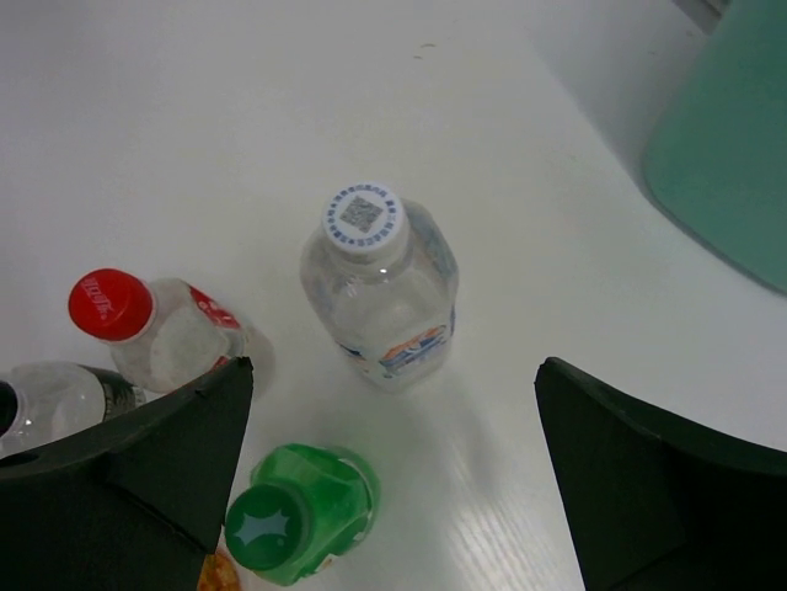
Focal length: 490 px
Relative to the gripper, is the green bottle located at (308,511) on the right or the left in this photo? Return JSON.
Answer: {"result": "left"}
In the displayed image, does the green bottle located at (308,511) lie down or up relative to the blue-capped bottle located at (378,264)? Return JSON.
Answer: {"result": "down"}
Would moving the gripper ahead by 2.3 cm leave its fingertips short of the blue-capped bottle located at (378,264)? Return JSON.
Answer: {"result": true}
